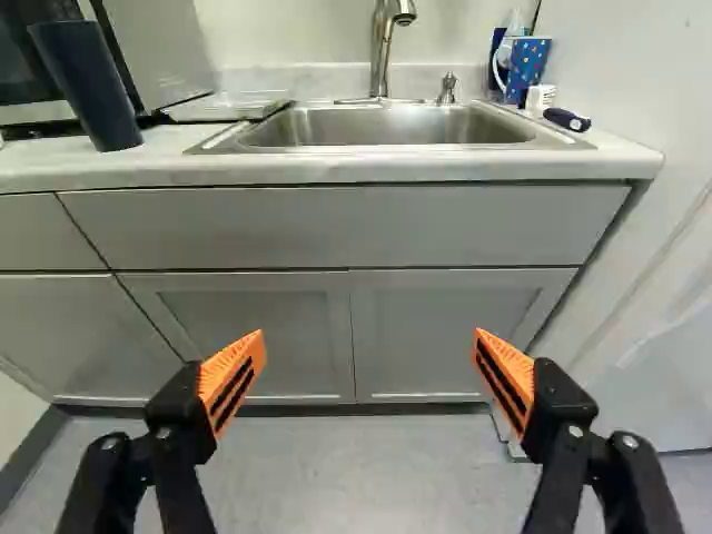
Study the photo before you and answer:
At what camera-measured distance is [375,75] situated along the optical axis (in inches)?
27.50

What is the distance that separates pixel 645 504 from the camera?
3.05 inches

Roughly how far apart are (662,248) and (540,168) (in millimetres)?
218

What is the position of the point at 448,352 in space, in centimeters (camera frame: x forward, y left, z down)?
(68.0, -21.4, 19.1)

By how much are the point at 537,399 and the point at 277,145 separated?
0.673 m

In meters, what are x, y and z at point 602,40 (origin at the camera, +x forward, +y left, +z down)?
(0.474, -0.447, -0.448)

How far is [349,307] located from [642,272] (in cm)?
50.2

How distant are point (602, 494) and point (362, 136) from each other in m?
0.822

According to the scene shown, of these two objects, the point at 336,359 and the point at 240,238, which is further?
the point at 336,359

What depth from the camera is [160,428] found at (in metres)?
0.102

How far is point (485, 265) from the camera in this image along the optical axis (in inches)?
19.42

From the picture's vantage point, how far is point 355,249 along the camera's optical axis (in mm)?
467

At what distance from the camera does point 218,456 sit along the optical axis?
0.778 metres

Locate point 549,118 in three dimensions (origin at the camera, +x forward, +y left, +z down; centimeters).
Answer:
(52.4, -36.9, -32.0)

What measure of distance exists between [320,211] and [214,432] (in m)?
0.345

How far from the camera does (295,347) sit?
66.3 centimetres

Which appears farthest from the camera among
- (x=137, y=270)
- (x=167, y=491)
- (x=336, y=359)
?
(x=336, y=359)

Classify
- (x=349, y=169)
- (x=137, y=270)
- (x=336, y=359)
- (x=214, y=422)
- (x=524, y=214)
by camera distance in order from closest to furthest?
(x=214, y=422) → (x=349, y=169) → (x=524, y=214) → (x=137, y=270) → (x=336, y=359)

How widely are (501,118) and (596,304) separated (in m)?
0.435

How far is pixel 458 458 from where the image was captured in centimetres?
77.5

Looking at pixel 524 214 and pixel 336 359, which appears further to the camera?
pixel 336 359

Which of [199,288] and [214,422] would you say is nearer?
[214,422]

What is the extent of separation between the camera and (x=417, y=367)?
2.382 ft
